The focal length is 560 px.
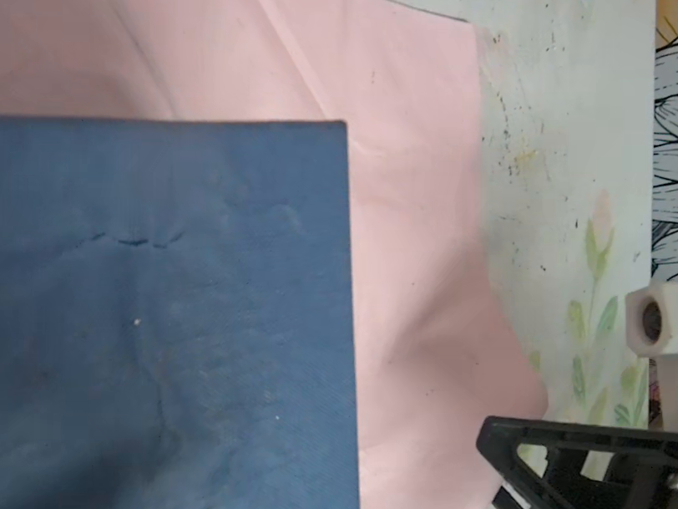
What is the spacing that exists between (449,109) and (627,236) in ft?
0.972

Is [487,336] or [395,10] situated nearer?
[395,10]

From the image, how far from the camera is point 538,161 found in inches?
16.48

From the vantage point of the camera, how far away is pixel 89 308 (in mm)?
93

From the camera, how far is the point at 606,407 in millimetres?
540

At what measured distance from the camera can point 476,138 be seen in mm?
353

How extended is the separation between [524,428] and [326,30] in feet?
0.585

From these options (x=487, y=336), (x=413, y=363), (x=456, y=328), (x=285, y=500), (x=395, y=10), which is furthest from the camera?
(x=487, y=336)

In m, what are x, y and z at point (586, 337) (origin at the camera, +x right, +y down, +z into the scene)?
(0.184, 0.064, 0.498)

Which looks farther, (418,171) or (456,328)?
(456,328)

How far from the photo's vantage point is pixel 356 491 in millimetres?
152

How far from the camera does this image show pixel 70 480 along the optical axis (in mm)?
90

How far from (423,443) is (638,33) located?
39.4 cm

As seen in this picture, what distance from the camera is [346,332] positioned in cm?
14.8

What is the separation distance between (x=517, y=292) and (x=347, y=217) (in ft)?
0.915

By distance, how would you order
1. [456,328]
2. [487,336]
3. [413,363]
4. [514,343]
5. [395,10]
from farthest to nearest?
[514,343] → [487,336] → [456,328] → [413,363] → [395,10]

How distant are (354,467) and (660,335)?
209 mm

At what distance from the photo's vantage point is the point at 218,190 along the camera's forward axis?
0.116m

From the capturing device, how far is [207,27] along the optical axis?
0.204 m

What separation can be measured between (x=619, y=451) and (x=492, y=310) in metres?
0.131

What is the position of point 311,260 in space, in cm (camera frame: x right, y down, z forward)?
(-0.8, 0.2, 13.8)

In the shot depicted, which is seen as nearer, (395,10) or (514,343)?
(395,10)

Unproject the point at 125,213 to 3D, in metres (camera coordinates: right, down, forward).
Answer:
(-0.040, -0.007, 0.099)
